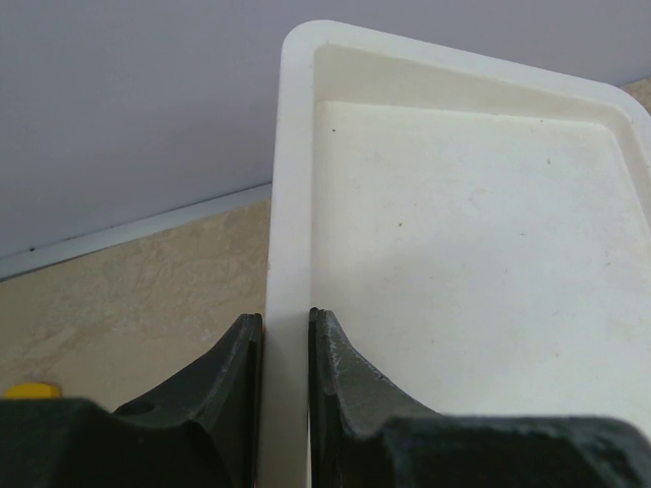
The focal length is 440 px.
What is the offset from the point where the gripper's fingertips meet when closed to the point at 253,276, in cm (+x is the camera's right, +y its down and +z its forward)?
(-5.8, 0.5, 27.8)

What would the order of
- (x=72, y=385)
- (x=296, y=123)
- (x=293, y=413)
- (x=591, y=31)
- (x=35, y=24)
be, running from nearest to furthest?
(x=293, y=413) → (x=296, y=123) → (x=35, y=24) → (x=72, y=385) → (x=591, y=31)

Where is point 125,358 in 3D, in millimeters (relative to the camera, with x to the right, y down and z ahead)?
(-179, 102, 383)

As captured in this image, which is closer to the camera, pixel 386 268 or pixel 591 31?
pixel 386 268

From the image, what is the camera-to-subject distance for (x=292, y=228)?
0.147 m

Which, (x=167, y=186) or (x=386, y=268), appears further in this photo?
(x=167, y=186)

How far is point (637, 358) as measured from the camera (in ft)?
0.620

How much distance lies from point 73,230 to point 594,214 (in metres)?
0.439

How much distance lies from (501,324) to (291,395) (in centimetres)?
10.3

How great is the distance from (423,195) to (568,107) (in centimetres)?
9.6

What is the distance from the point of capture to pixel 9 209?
376mm

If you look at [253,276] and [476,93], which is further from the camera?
[253,276]

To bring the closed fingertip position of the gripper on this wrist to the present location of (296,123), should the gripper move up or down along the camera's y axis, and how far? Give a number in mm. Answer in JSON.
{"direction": "up", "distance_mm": 72}

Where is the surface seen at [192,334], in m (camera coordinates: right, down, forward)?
(-0.123, 0.084, 0.398)

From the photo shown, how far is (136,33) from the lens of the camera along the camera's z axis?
0.285m

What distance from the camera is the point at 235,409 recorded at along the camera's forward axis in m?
0.089

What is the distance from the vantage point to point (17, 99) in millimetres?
293

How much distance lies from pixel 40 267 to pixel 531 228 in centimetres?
43.4

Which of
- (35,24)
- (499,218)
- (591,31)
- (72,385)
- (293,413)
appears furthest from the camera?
(591,31)

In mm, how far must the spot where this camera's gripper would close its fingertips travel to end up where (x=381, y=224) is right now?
65

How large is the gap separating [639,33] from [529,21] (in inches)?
7.28

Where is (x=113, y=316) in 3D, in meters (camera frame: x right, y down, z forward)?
(-0.197, 0.067, 0.397)

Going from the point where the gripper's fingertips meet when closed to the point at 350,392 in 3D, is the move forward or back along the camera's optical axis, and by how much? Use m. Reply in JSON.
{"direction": "back", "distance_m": 0.064}

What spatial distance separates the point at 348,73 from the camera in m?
0.198

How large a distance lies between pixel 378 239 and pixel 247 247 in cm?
27.0

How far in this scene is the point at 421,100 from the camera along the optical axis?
21.5cm

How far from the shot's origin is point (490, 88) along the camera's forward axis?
0.705ft
